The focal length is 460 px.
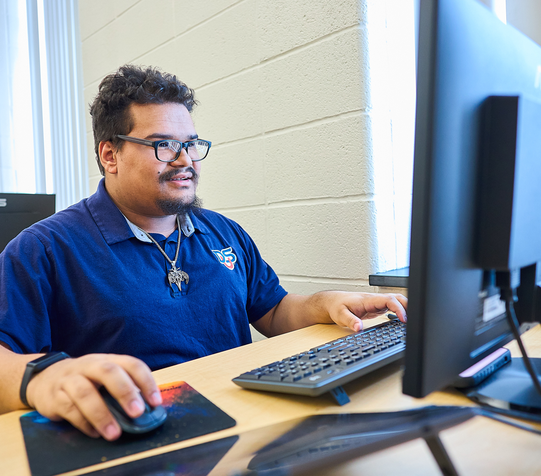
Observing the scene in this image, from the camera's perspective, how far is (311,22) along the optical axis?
4.98 ft

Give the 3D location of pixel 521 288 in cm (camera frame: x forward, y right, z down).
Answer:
(57, 31, 6)

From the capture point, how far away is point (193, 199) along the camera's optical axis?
134cm

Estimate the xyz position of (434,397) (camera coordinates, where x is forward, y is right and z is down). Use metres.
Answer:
(0.60, 0.21, 0.21)

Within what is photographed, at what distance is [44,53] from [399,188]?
9.00 feet

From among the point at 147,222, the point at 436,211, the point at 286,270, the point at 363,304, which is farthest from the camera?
the point at 286,270

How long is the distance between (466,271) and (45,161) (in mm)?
3218

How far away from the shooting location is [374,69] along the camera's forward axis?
142cm

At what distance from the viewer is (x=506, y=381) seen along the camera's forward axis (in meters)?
0.63

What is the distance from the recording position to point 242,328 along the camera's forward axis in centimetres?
132

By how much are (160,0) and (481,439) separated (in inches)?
88.3

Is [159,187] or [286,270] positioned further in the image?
[286,270]

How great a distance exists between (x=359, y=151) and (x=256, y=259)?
47 centimetres

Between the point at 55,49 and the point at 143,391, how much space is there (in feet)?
9.94

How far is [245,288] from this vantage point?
137cm

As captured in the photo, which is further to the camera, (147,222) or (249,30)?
(249,30)

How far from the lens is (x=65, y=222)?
3.80ft

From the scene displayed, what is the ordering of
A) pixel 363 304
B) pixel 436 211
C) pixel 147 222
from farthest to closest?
pixel 147 222
pixel 363 304
pixel 436 211

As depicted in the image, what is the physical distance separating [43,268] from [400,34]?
1.28 m

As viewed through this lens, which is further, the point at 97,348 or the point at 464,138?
the point at 97,348

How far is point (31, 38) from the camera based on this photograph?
3.12m

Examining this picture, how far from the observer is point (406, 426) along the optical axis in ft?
1.43

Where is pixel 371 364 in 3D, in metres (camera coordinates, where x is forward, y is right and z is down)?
(0.66, 0.15, 0.18)
